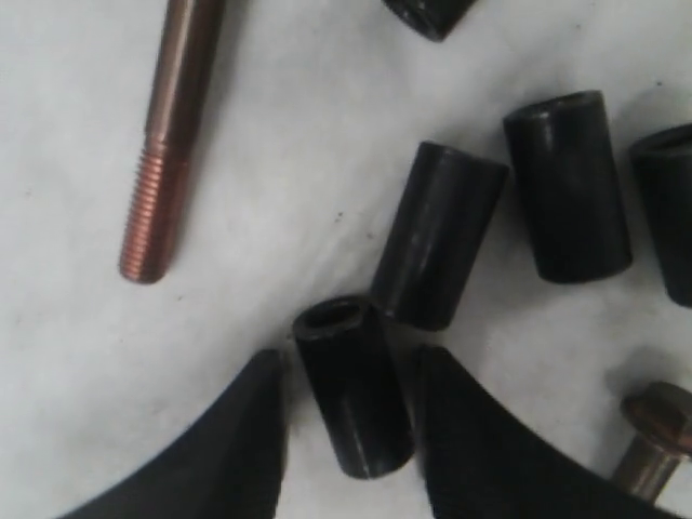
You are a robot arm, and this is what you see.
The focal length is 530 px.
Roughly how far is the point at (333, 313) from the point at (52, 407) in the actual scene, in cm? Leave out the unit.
6.5
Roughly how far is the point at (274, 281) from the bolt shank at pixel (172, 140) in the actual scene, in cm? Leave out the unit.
3.5
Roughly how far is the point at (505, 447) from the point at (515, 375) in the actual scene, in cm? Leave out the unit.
4.9
